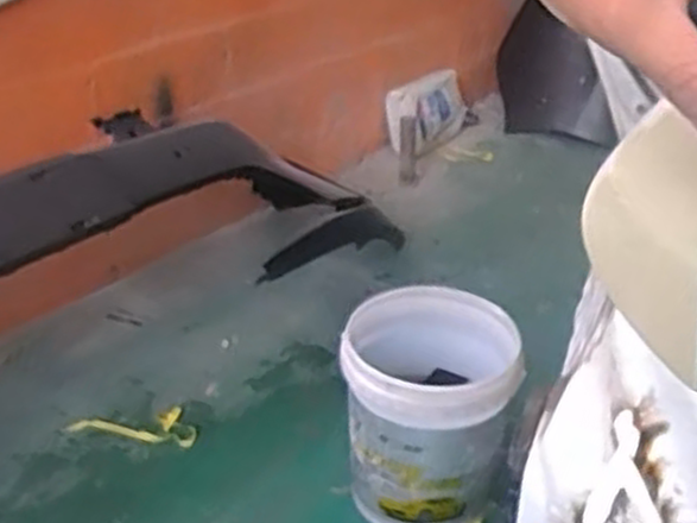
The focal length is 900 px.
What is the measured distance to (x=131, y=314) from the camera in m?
2.045

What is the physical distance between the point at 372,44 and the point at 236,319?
37.03 inches

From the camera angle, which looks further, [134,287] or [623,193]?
[134,287]

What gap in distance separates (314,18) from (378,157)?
46.9cm

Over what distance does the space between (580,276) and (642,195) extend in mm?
1843

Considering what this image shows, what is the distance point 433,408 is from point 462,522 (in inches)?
11.28

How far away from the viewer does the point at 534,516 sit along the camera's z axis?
649 mm

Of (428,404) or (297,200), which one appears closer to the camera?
(428,404)

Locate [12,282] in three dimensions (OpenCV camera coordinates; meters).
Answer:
(-0.772, 0.048, 2.089)

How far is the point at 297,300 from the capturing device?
6.800 feet

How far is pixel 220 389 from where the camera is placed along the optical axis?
1835 millimetres

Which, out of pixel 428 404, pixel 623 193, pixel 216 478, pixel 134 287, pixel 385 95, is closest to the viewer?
pixel 623 193

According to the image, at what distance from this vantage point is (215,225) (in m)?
2.293

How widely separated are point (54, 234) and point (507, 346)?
751 mm

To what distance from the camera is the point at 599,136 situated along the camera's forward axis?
2.759m

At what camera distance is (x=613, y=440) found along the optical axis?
57.8 cm

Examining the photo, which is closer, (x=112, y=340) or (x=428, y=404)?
(x=428, y=404)

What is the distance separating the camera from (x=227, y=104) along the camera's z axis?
2.146 metres

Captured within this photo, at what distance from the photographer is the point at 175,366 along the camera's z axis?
189.5cm

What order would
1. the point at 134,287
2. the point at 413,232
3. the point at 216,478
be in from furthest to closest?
the point at 413,232 > the point at 134,287 > the point at 216,478

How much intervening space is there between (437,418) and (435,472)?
0.103 meters

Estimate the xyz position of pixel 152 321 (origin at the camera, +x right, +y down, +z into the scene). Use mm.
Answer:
(-438, 134, 2025)

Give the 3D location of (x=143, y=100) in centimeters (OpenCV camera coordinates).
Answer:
(-45.1, -35.3, 199.5)
